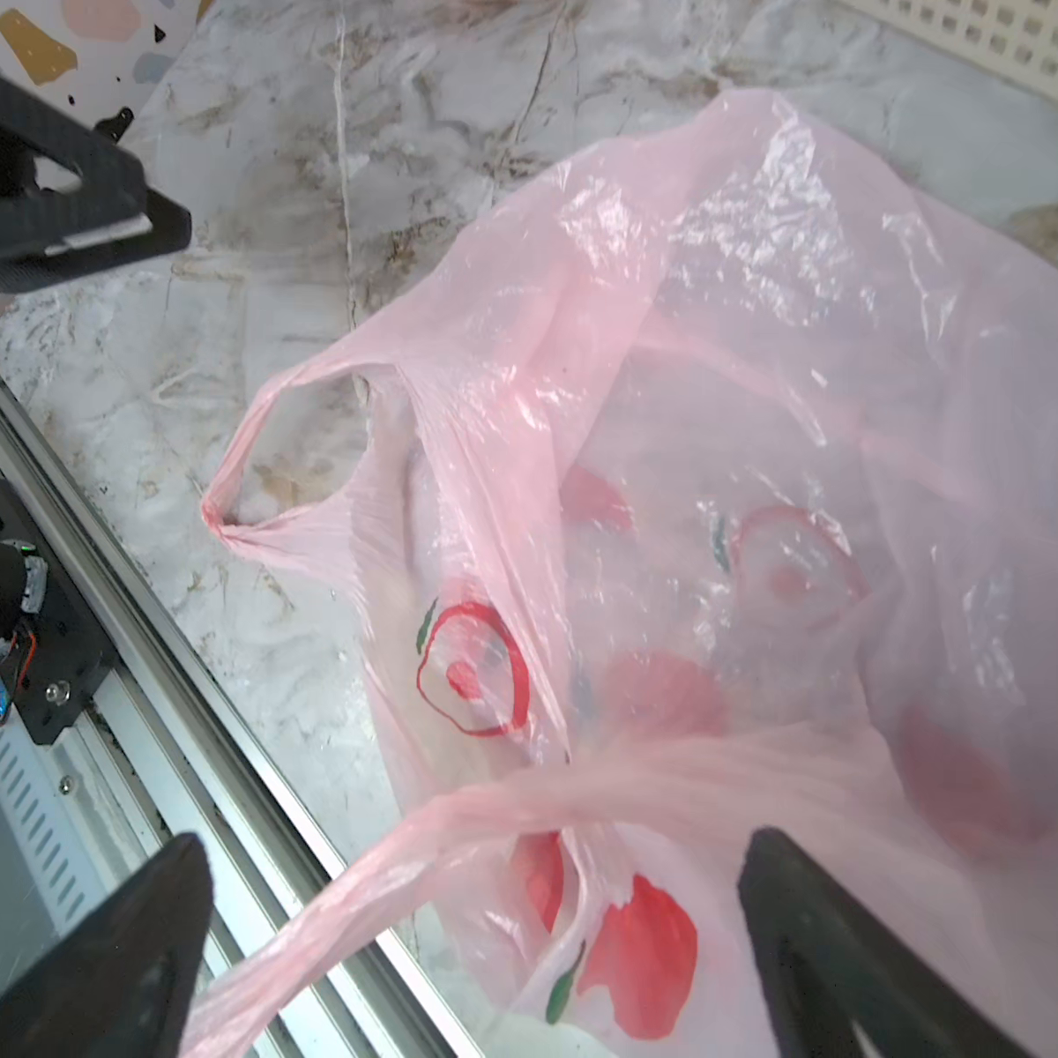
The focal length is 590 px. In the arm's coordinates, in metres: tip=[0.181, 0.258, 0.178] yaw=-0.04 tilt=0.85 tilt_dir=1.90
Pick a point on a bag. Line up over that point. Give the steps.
Bag: pixel (794, 531)
Where the gripper would land: (580, 813)
Gap right in the image ≈ 0.069 m
Gap up in the image ≈ 0.092 m
Image right, in the arm's axes = (cos(yaw), sin(yaw)) = (cos(-0.04), sin(-0.04)) = (0.999, -0.040)
Image up, in the arm's axes = (-sin(yaw), cos(yaw)) = (0.040, 0.999)
Move = gap right × image right + gap up × image up = 0.069 × (0.999, -0.040) + 0.092 × (0.040, 0.999) = (0.073, 0.089) m
Target = tip + move = (0.181, 0.258) + (0.073, 0.089) = (0.254, 0.347) m
Length of the move = √(0.073² + 0.089²) = 0.115 m
Lined up already (within 0.02 m)? 0.115 ≥ 0.02, so no
